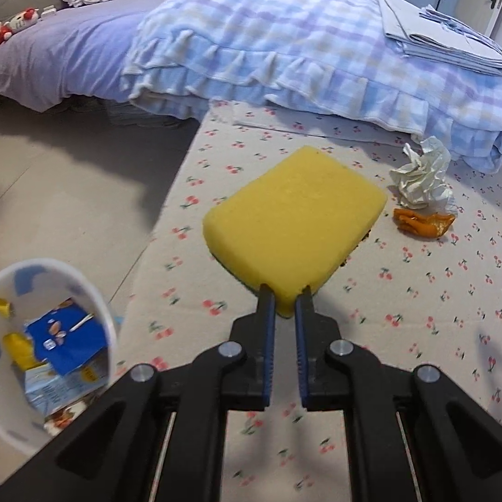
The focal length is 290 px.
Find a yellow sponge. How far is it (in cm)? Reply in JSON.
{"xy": [287, 229], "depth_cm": 12.7}
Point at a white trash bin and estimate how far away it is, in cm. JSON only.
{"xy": [48, 283], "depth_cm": 21.1}
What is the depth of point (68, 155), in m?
0.69
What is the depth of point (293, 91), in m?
0.36
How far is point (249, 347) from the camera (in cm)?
7.9
